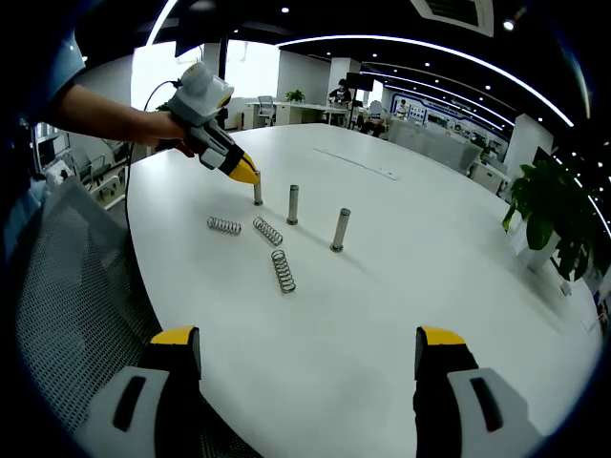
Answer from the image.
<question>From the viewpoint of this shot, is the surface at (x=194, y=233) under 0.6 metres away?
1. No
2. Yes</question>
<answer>2</answer>
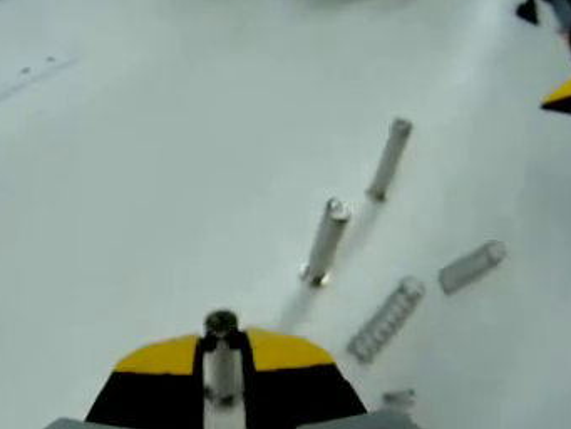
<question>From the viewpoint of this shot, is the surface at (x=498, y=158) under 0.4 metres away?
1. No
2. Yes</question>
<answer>2</answer>
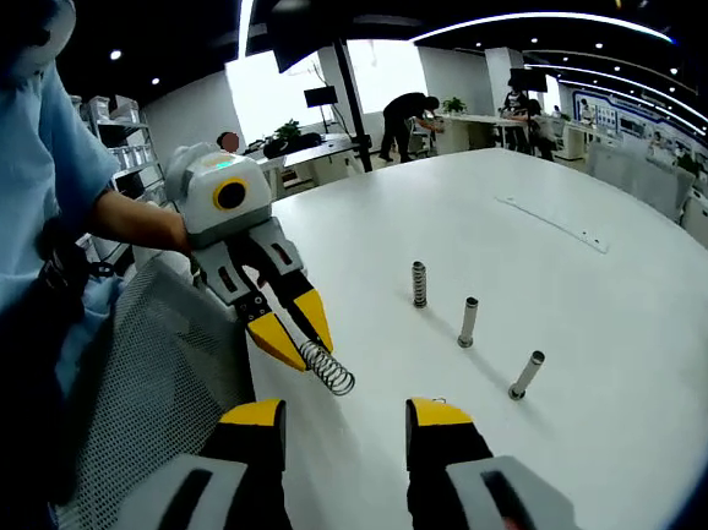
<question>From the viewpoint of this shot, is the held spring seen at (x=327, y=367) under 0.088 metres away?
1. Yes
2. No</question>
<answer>2</answer>
